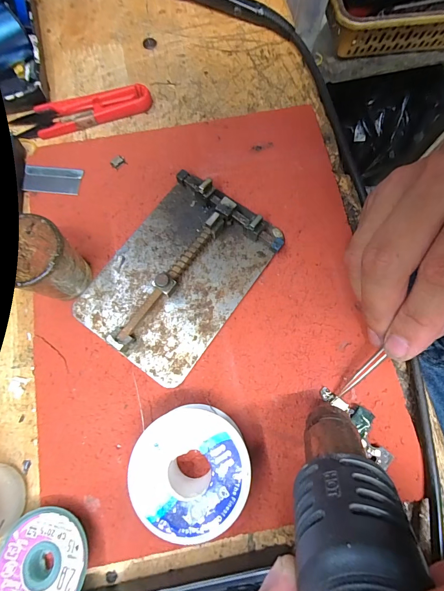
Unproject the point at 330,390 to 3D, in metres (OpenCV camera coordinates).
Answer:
(0.062, 0.054, 0.177)

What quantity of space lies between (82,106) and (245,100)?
0.388ft

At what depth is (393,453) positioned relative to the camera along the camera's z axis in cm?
16.8

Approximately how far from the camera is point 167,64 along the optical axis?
0.788 feet

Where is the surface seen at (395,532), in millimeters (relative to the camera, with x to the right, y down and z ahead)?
(49, 67, 88)

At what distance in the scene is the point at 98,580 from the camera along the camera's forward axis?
15.7 centimetres

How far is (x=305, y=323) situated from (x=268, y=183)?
3.81 inches

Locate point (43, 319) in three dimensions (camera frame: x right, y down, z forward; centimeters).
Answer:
(-10.7, 1.4, 18.7)

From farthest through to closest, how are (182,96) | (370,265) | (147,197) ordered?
(182,96) > (147,197) > (370,265)

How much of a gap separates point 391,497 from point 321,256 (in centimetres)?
13.2

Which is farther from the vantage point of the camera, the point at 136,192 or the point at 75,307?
the point at 136,192

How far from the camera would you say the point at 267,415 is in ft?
0.57

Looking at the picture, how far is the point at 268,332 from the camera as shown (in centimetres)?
18.6

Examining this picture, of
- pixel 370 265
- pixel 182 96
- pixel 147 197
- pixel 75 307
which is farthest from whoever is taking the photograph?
pixel 182 96

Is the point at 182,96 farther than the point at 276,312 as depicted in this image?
Yes

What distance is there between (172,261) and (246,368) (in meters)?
0.08

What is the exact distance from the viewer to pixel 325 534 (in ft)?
0.29

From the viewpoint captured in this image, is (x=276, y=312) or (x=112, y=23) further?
(x=112, y=23)

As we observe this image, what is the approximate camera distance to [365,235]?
0.16 metres

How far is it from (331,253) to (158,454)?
15.0 cm

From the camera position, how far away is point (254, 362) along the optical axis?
182 mm

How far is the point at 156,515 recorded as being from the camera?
0.449ft
